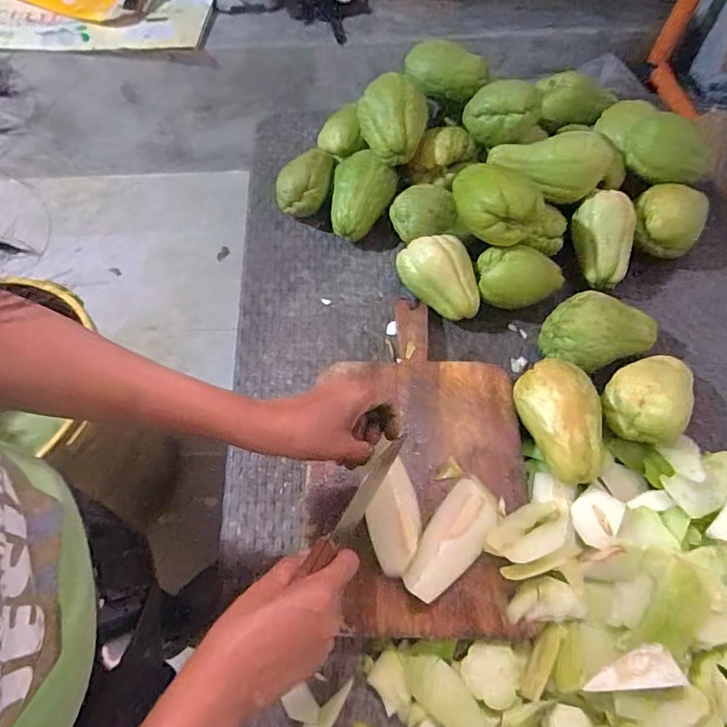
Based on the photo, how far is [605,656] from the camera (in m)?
0.434

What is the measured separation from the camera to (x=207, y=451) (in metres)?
1.346

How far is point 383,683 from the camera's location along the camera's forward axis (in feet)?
1.481

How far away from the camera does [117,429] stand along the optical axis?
1293mm

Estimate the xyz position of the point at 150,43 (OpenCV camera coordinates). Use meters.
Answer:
(-0.637, -0.957, 1.475)

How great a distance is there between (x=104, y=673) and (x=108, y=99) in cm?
176.0

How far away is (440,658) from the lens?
1.496 ft

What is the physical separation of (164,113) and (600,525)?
1791mm

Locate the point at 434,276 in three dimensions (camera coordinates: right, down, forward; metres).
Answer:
(0.089, -0.109, 0.617)

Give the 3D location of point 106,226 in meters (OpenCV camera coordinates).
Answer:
(-0.936, -0.498, 1.792)

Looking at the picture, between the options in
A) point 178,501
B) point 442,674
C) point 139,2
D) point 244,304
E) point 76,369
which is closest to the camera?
point 76,369

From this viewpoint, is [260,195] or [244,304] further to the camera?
[260,195]

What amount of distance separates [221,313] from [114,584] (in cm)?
115.5

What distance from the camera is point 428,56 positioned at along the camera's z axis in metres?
0.717

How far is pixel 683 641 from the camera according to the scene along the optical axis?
41.3cm

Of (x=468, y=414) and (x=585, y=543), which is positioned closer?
(x=585, y=543)

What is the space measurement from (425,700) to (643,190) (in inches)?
27.13

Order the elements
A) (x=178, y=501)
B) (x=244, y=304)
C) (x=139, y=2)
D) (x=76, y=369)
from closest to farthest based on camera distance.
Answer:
(x=76, y=369)
(x=244, y=304)
(x=178, y=501)
(x=139, y=2)

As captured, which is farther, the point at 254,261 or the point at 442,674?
the point at 254,261

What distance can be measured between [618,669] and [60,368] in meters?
0.493

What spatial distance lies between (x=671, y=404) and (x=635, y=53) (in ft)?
5.048

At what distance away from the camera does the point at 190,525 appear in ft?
4.054

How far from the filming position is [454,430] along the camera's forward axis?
1.829 feet
